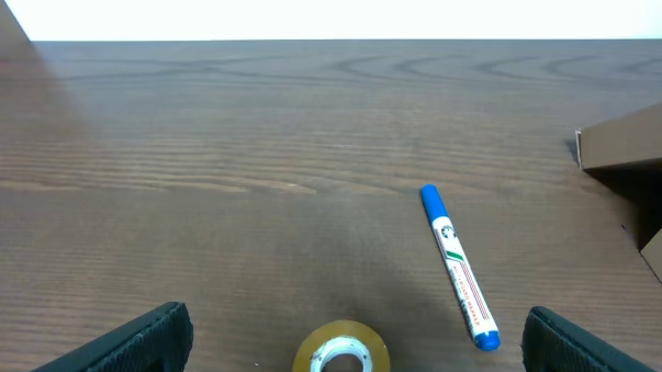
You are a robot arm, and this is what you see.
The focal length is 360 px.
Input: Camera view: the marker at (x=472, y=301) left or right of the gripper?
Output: From what I can see, right.
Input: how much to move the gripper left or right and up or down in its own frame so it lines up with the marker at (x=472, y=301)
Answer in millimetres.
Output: To line the gripper up with the marker at (x=472, y=301) in its own frame, it should move 79 millimetres right and 92 millimetres down.
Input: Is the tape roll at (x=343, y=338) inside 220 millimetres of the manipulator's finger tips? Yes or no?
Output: yes
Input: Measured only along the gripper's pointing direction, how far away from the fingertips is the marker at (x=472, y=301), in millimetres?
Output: Close to 110 millimetres.
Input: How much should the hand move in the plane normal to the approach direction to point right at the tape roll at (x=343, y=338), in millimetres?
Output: It's 6 millimetres left and 99 millimetres down in the gripper's frame.
